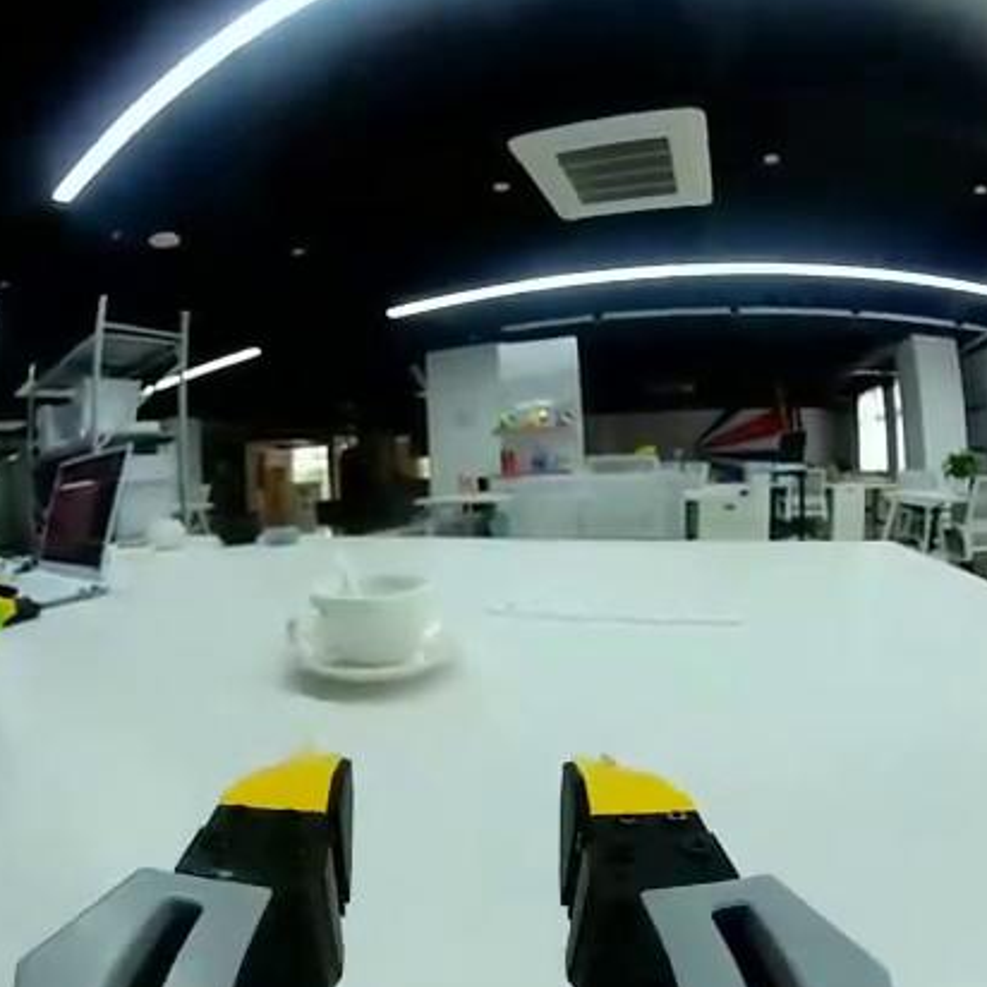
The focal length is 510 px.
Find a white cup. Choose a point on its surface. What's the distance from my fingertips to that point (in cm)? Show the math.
Where the fingertips would meet: pixel (496, 731), depth ≈ 12.8 cm
White cup: pixel (377, 624), depth ≈ 36.2 cm
Ahead = object depth - fingertip depth = 36.2 - 12.8 = 23.4 cm
Right of the fingertips ≈ -6.8 cm
Down from the fingertips ≈ 1.7 cm
Total distance = √(ahead² + right² + down²) = √(23.4² + (-6.8)² + 1.7²) = 24.4 cm
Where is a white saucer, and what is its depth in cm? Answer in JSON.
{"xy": [439, 648], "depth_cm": 42.2}
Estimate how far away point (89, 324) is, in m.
3.45
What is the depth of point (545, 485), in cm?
129.7
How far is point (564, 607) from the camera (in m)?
0.58
